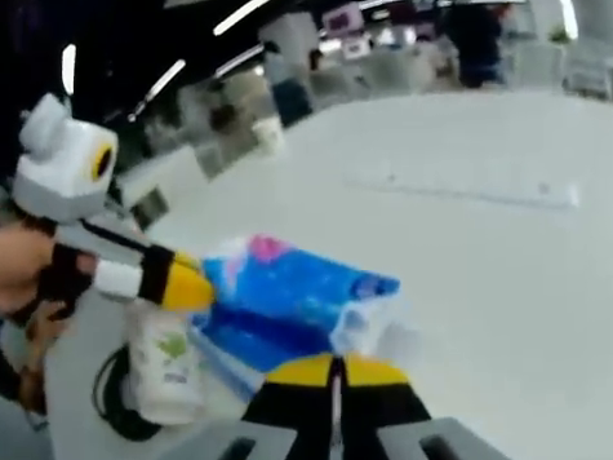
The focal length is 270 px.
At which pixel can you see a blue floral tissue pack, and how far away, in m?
(294, 287), 0.175 m

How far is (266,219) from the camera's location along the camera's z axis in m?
0.39

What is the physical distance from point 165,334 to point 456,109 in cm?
68.4

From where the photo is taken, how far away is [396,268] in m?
0.23

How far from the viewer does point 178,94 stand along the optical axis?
13.582 feet

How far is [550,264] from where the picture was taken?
15.6 cm

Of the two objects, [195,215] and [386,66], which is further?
[386,66]

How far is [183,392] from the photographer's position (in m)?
0.15

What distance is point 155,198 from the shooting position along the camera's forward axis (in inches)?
69.40

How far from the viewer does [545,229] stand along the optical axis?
18.4 centimetres

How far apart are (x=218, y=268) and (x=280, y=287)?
53 mm

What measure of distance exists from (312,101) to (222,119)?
8.473ft

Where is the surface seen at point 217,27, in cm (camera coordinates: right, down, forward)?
(-169.6, -359.8, 375.9)

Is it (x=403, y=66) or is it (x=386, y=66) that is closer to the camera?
(x=403, y=66)

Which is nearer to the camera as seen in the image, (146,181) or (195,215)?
(195,215)

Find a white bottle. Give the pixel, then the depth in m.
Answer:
(165, 365), 0.157 m

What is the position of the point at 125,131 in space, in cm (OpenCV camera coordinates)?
(-314.7, -168.1, 375.9)

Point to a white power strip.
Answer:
(462, 190)

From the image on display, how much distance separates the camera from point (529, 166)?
266 mm

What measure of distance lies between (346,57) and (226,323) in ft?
11.49
